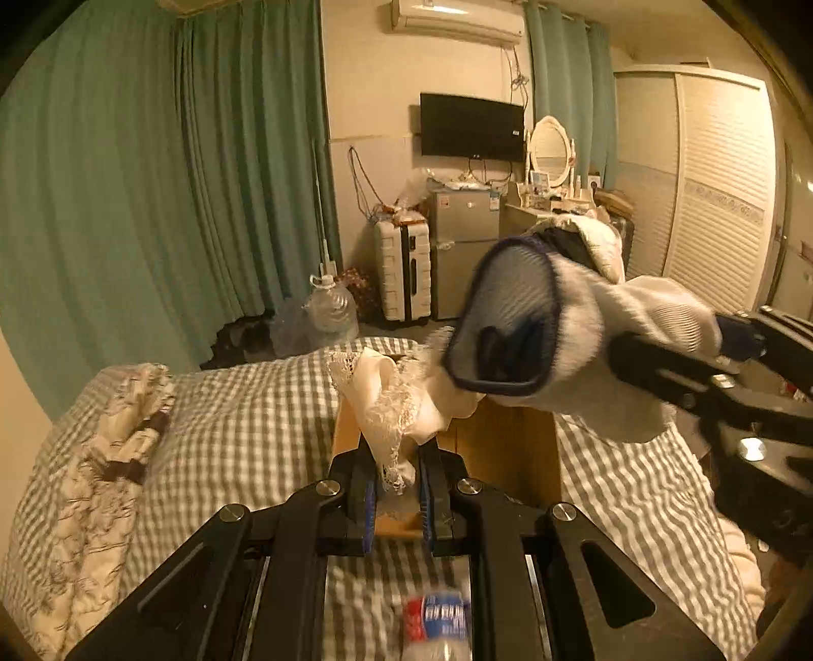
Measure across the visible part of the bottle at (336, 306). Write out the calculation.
Actual span ≈ 25.0 cm
Edge pixels: (307, 313), (354, 303)
Apparent span = √((354 − 307)² + (313 − 303)²) = 48 px
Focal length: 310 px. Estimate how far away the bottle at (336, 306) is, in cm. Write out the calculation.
Depth = focal length × actual span / apparent span = 310 × 25.0 / 48 = 161.5 cm
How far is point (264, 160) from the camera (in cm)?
159.5
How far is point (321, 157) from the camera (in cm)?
167.6
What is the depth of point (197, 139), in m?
1.355
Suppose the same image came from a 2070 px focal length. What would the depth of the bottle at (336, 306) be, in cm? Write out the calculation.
Depth = focal length × actual span / apparent span = 2070 × 25.0 / 48 = 1078.1 cm
